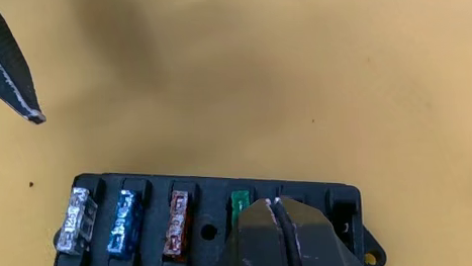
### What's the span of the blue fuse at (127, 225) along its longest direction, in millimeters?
About 20 mm.

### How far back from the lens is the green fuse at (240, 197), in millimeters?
Its depth is about 126 mm.

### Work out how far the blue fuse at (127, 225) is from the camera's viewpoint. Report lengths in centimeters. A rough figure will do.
It's about 12 cm away.

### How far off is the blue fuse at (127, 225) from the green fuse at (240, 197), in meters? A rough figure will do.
0.04 m

